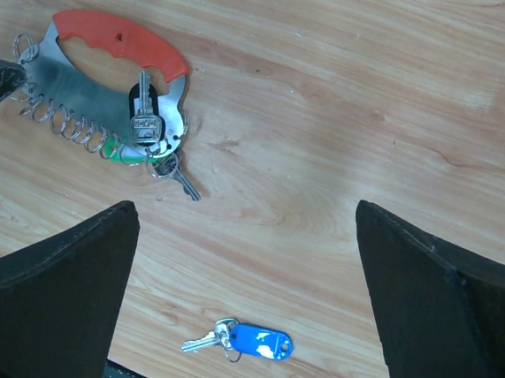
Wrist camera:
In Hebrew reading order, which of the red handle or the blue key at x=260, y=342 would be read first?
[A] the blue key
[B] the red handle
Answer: [A]
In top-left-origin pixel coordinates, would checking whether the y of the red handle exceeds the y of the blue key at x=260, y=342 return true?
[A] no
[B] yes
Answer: [A]
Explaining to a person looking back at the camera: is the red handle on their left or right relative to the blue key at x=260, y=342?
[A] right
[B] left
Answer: [A]
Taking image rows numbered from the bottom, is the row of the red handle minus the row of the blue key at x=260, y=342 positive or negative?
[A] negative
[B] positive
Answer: [B]
